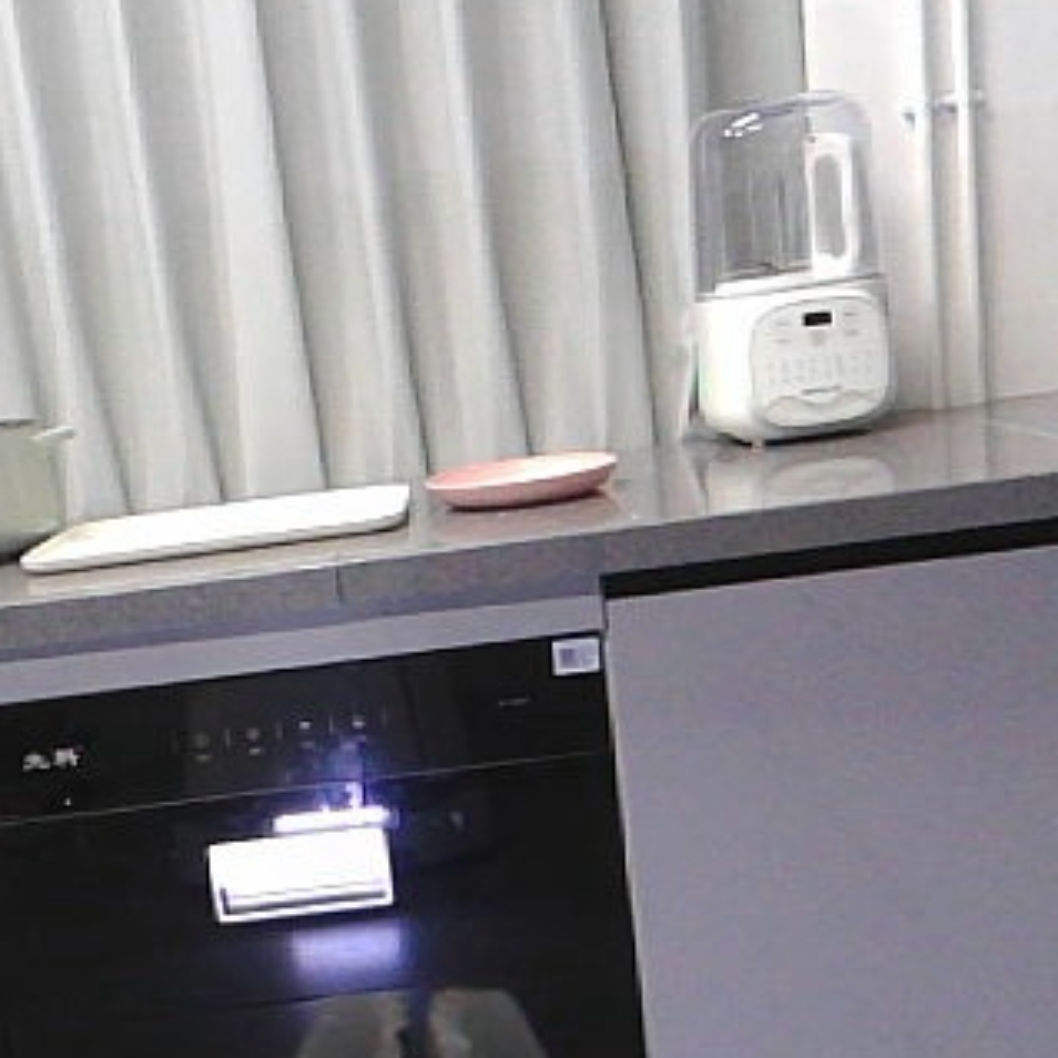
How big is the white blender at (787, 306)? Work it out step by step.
Physical size ~ 36.1 cm
Edges: (765, 106), (801, 433)
Size in pixels = sqrt((801 - 765)**2 + (433 - 106)**2) = 329 px
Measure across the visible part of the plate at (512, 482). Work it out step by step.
Physical size ~ 17.1 cm
Edges: (438, 492), (609, 470)
Size in pixels = sqrt((609 - 438)**2 + (492 - 470)**2) = 172 px
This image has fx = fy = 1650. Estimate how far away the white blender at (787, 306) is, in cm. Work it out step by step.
Distance from the camera = focal length * physical size / size in pixels = 1650 * 36.1 / 329 = 181.0 cm
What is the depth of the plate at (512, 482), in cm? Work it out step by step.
Distance from the camera = focal length * physical size / size in pixels = 1650 * 17.1 / 172 = 164.0 cm
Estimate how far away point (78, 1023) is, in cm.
155.2
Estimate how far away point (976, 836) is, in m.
1.489
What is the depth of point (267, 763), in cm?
148.6
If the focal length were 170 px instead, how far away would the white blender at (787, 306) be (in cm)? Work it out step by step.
Distance from the camera = focal length * physical size / size in pixels = 170 * 36.1 / 329 = 18.7 cm
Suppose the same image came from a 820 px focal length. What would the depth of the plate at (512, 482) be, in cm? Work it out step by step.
Distance from the camera = focal length * physical size / size in pixels = 820 * 17.1 / 172 = 81.5 cm
